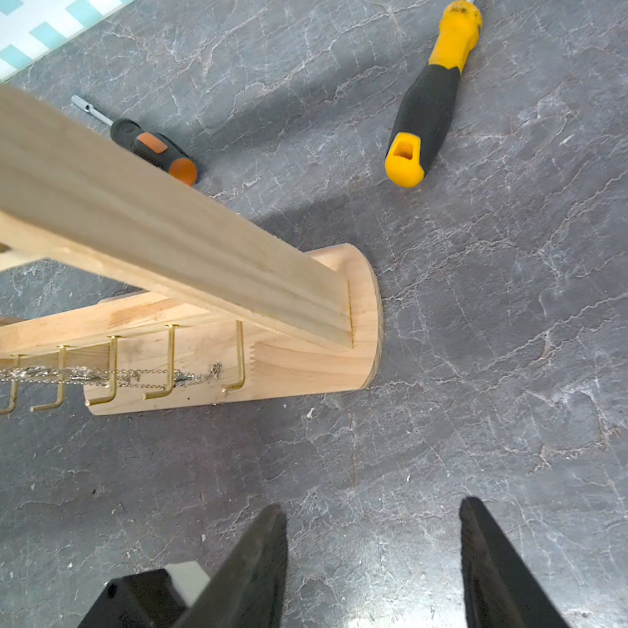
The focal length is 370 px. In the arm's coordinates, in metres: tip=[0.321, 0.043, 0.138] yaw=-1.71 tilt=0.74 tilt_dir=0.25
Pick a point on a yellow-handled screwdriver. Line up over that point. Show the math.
Yellow-handled screwdriver: pixel (429, 109)
Where the gripper would land: (447, 465)
Offset right in the picture ≈ 0.002 m
Offset up in the picture ≈ 0.196 m
Picture right, in the arm's axes = (cos(yaw), sin(yaw)) = (cos(-1.71), sin(-1.71)) = (-0.139, -0.990)
Picture up, in the arm's axes = (-sin(yaw), cos(yaw)) = (0.990, -0.139)
Move = offset right × picture right + offset up × picture up = 0.002 × (-0.139, -0.990) + 0.196 × (0.990, -0.139) = (0.194, -0.029) m
New position = tip + move = (0.321, 0.043) + (0.194, -0.029) = (0.515, 0.014) m
Distance to move = √(0.194² + (-0.029)²) = 0.196 m
Lined up to begin with (within 0.02 m)? 0.196 ≥ 0.02, so no
